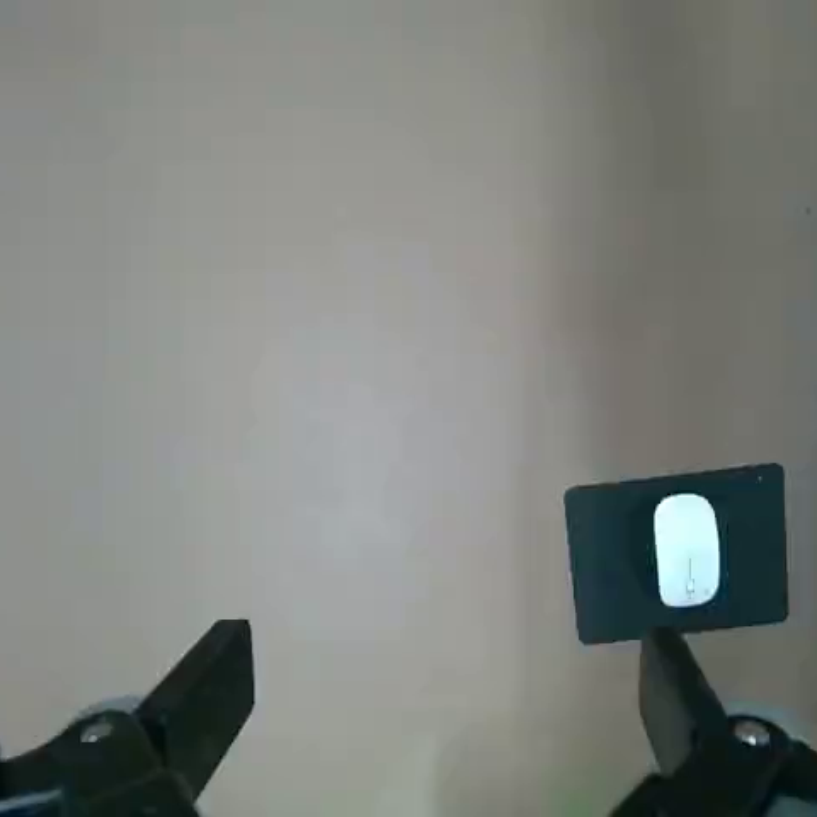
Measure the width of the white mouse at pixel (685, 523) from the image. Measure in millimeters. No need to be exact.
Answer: approx. 59 mm
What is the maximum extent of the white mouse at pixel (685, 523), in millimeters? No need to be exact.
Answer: approx. 110 mm
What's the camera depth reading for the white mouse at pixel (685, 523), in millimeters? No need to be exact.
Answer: approx. 607 mm
